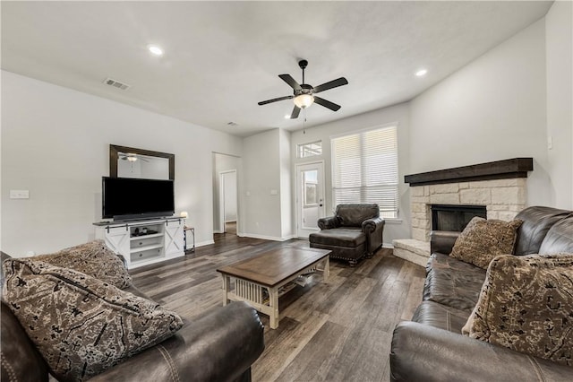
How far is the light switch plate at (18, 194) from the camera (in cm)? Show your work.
Edge pixels: (9, 194), (29, 194)
True size ≈ 27.8 cm
Size in the image = 29 - 9 = 20 px
Focal length ≈ 220 px
Distance = focal length * true size / size in the image = 220 * 27.8 / 20 = 305.8 cm
